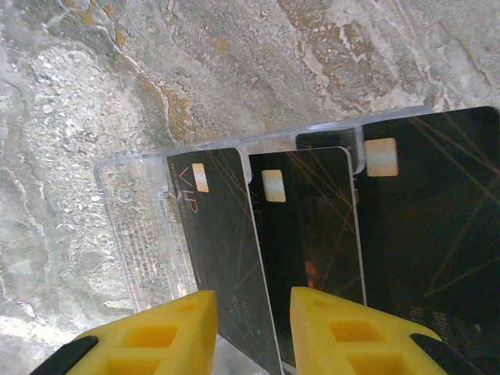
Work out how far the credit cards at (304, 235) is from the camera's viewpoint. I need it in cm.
9.9
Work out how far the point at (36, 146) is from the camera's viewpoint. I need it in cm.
13.9
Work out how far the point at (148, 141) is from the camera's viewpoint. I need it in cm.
15.3
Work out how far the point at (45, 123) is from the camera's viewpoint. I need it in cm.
13.8
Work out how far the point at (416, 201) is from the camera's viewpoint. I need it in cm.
8.6
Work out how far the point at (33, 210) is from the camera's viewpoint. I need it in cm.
14.2
